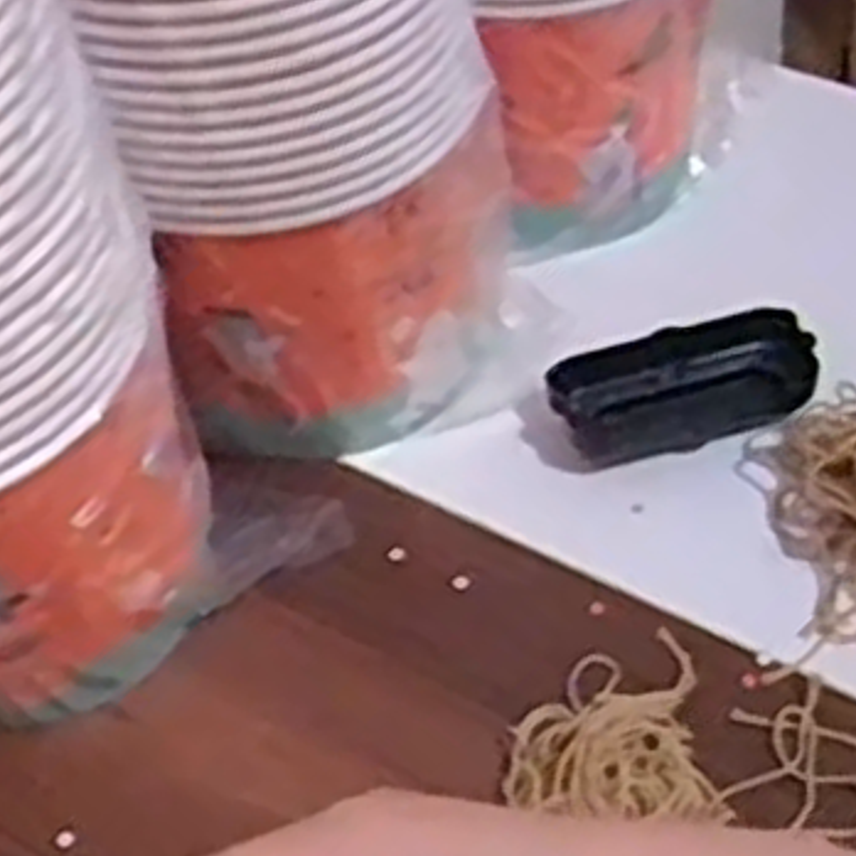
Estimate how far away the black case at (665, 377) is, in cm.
67.5
